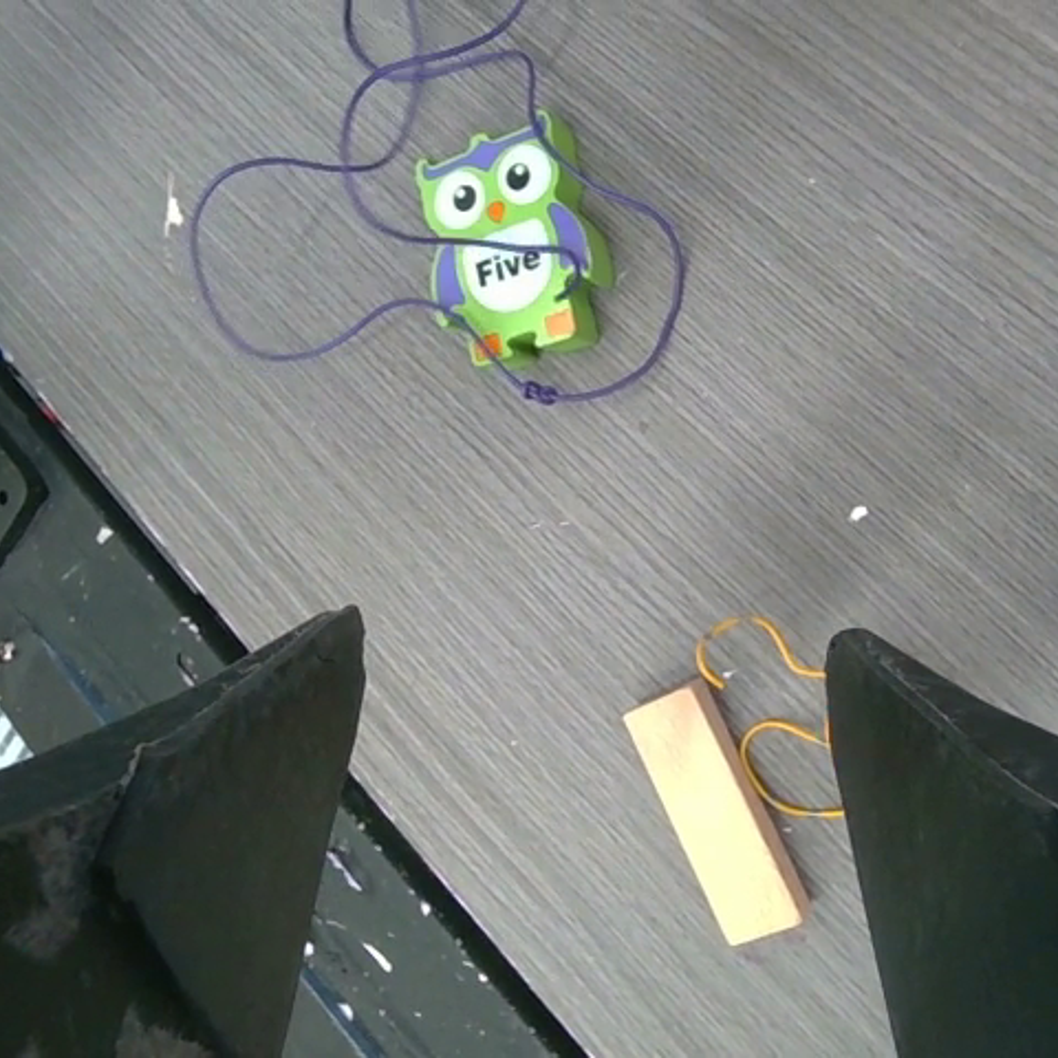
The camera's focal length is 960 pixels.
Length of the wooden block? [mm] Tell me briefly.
Estimated 76 millimetres.
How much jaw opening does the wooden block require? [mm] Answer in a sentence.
My estimate is 27 millimetres.
